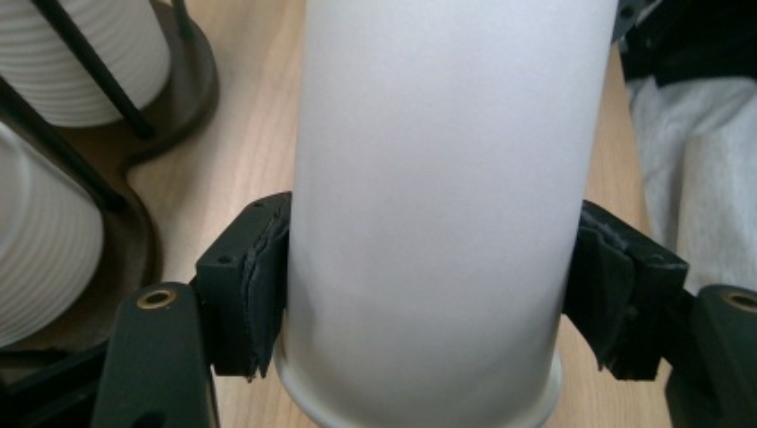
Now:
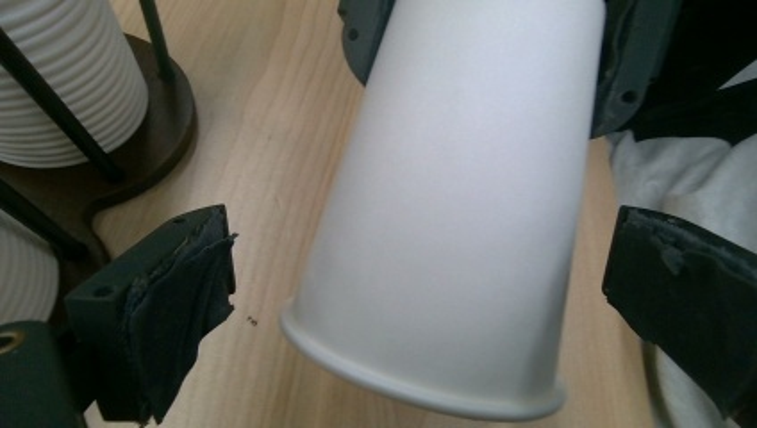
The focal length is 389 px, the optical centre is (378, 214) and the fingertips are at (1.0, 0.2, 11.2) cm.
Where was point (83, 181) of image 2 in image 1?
[116, 137]
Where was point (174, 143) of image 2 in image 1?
[196, 99]
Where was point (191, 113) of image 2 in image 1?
[212, 70]
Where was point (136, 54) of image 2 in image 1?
[155, 15]
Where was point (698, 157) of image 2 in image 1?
[724, 98]
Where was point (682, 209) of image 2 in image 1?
[705, 146]
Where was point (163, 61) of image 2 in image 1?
[183, 22]
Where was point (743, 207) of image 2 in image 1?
out of view
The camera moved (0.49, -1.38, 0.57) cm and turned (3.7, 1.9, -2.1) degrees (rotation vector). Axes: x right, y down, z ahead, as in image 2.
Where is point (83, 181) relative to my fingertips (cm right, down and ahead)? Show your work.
In image 1: (116, 137)
Lens distortion: small
Corrected for the turn = (116, 137) rotated by (-3.7, -1.9, 2.1) degrees = (103, 151)
Disparity in y = 151 - 181 = -30 px
Pixels from centre = 151 - 214 = -63 px
Depth = (focal length * move down - pixels from centre * move ahead) / disparity = (389 * (-1.38) - (-63) * 0.57) / (-30) = (-536.82 - (-35.91)) / (-30) = -500.91 / (-30) = 16.7 cm
Right of the camera ~ -12.9 cm
Down from the camera ~ -1.4 cm
From the fingertips = (right, down, depth) - fingertips = (-12.9, -1.4, 16.7) - (1.0, 0.2, 11.2) = (-13.9, -1.6, 5.5) cm
Would closing now pinch that exact spot? no
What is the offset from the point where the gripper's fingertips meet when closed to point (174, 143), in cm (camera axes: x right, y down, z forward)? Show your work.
In image 1: (196, 99)
Lens distortion: small
Corrected for the turn = (196, 99) rotated by (-3.7, -1.9, 2.1) degrees = (187, 117)
Disparity in y = 117 - 143 = -26 px
Pixels from centre = 117 - 214 = -97 px
Depth = (focal length * move down - pixels from centre * move ahead) / disparity = (389 * (-1.38) - (-97) * 0.57) / (-26) = (-536.82 - (-55.29)) / (-26) = -481.53 / (-26) = 18.5 cm
Right of the camera = (x - centre x) * depth / focal length = (174 - 378) * 18.5 / 389 = -9.7 cm
Down from the camera = (y - centre y) * depth / focal length = (143 - 214) * 18.5 / 389 = -3.4 cm
From the fingertips = (right, down, depth) - fingertips = (-9.7, -3.4, 18.5) - (1.0, 0.2, 11.2) = (-10.7, -3.6, 7.3) cm
Would closing now pinch that exact spot? no
